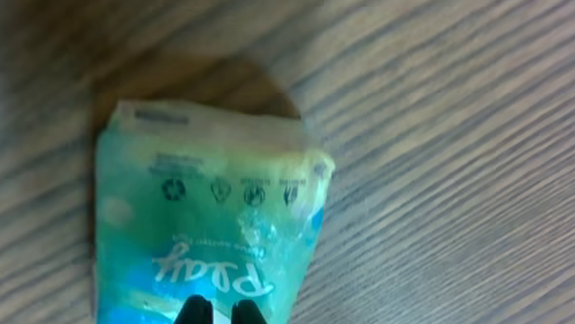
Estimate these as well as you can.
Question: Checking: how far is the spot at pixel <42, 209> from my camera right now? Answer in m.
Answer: approx. 0.111 m

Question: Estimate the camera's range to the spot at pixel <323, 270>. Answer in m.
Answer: approx. 0.151 m

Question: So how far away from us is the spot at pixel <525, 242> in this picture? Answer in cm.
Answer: approx. 17.2 cm

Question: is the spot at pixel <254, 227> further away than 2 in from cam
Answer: yes

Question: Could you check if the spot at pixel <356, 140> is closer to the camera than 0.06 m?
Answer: no

